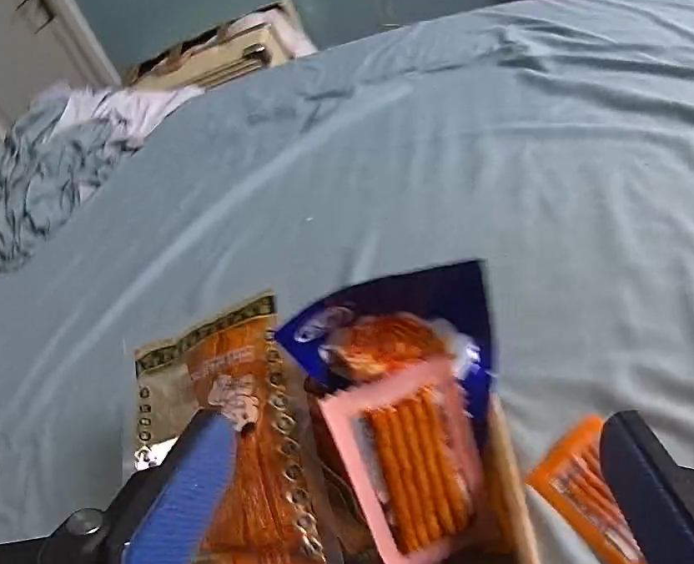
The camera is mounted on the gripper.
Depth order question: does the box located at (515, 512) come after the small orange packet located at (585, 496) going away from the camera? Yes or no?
no
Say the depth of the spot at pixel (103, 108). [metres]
0.908 m
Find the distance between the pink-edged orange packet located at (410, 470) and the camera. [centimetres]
24.8 cm
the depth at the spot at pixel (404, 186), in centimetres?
53.5 cm
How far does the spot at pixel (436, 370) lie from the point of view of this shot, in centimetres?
26.3 cm
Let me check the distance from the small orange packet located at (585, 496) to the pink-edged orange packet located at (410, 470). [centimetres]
12.5 cm
